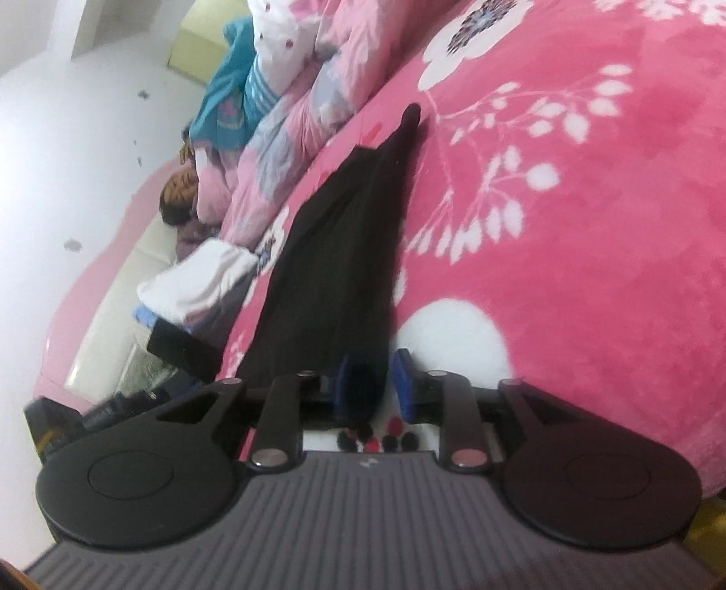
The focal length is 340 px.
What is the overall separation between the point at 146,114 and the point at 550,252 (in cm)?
232.4

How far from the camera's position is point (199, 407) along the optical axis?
75 mm

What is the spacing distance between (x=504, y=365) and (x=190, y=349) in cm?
60.7

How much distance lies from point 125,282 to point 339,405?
133.9 centimetres

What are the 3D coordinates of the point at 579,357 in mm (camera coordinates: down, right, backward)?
(23, 63, -86)

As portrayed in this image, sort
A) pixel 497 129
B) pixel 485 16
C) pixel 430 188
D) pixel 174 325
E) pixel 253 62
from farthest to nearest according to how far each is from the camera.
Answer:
pixel 253 62, pixel 174 325, pixel 485 16, pixel 430 188, pixel 497 129

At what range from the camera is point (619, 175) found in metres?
0.094

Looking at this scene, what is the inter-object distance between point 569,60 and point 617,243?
13.3 centimetres

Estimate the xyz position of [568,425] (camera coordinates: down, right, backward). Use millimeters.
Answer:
(31, 43, -60)

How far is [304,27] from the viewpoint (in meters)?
0.629

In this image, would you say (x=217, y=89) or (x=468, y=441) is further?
(x=217, y=89)

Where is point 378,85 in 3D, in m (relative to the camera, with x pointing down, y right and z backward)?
(-0.365, 0.019, -0.556)

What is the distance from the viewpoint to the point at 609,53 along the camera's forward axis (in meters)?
0.111

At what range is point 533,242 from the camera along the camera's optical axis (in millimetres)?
122

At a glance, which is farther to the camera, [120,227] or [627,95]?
[120,227]

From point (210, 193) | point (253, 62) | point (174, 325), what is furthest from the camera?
point (210, 193)

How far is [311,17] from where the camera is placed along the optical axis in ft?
1.998

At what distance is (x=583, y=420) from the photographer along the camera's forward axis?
60 millimetres

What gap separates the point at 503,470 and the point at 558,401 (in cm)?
3.5

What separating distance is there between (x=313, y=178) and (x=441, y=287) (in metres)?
0.570

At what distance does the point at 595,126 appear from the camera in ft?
0.363

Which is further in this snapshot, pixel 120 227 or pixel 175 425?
pixel 120 227

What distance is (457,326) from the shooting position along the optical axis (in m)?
0.139
